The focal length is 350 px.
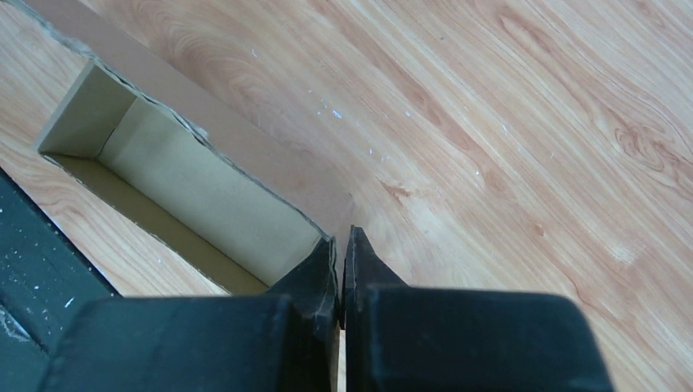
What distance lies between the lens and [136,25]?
268 mm

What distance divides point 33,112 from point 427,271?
1.061ft

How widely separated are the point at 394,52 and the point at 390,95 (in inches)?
1.34

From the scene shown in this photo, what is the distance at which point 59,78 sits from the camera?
0.266 m

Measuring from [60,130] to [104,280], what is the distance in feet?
0.371

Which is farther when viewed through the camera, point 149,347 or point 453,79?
point 453,79

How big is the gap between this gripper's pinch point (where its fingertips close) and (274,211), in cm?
11.2

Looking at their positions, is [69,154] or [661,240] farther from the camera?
[661,240]

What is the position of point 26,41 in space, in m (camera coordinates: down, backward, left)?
(-0.117, -0.267, 0.243)

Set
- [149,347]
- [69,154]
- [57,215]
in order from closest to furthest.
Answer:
1. [149,347]
2. [69,154]
3. [57,215]

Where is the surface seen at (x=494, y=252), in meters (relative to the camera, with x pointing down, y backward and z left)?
(0.044, -0.263, -0.114)

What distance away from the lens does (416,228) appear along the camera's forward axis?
26.3cm

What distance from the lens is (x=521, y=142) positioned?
266mm

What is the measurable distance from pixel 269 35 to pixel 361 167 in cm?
12.4

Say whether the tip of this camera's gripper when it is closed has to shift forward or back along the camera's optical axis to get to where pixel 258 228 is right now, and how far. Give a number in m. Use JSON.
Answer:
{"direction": "forward", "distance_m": 0.105}

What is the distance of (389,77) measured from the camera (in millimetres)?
267

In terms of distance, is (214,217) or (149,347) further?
(214,217)

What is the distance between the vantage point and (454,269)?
0.859 feet

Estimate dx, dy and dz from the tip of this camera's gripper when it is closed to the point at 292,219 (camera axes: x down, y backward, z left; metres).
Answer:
(0.000, -0.101, 0.030)

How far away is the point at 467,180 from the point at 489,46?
0.105 m

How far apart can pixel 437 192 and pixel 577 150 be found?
11.2cm

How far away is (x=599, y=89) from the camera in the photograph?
26.7 cm

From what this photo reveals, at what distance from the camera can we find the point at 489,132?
26.6 cm

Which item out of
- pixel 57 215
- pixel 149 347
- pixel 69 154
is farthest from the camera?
pixel 57 215

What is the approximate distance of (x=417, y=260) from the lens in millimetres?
262

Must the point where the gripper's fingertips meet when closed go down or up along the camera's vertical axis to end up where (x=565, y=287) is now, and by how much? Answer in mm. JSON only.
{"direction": "down", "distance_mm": 53}

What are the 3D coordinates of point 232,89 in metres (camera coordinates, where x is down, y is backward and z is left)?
(-0.080, -0.266, 0.084)
